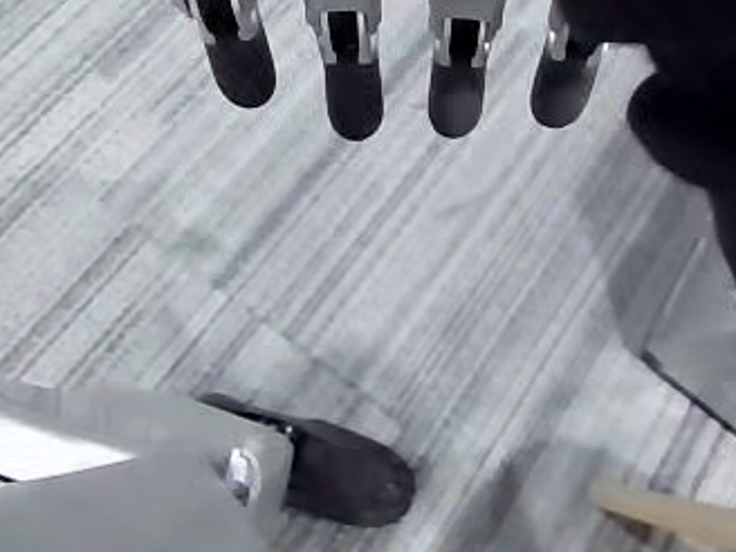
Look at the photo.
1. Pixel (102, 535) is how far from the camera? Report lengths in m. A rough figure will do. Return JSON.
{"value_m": 0.18}
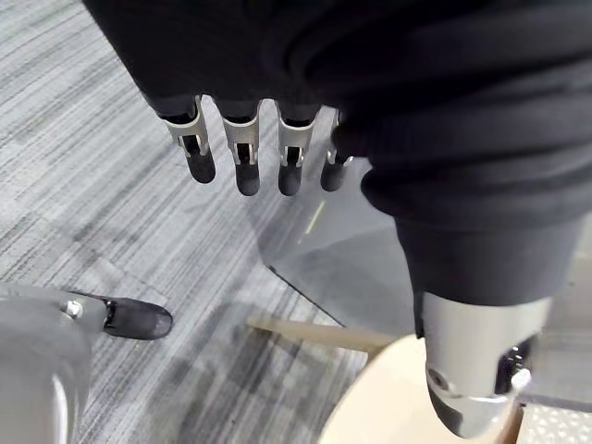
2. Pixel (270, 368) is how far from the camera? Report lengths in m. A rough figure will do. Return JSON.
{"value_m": 0.61}
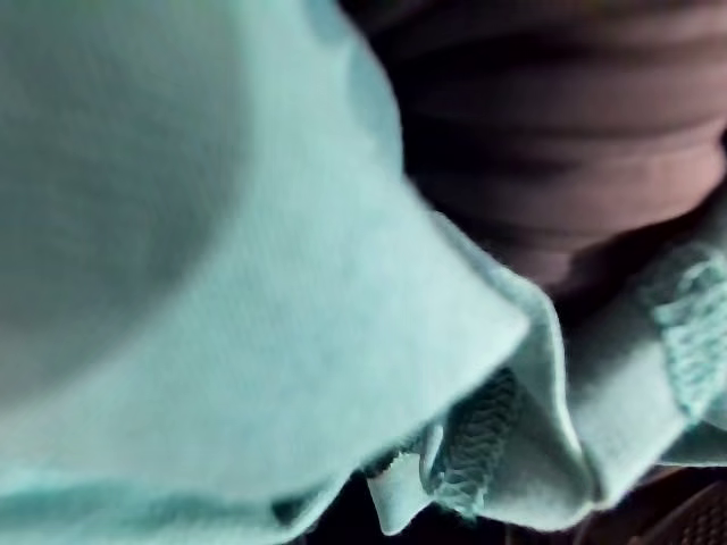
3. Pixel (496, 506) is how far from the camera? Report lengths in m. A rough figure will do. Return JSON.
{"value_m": 0.07}
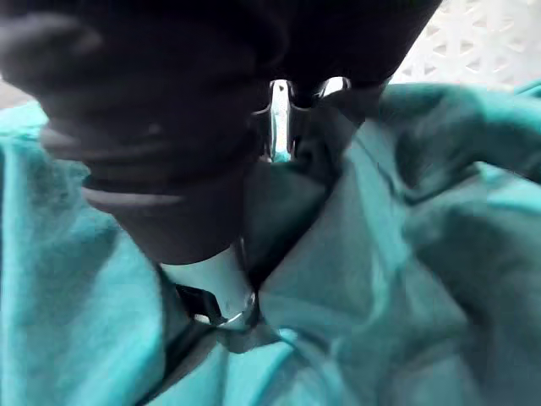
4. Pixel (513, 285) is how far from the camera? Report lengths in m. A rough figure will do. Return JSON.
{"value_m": 0.06}
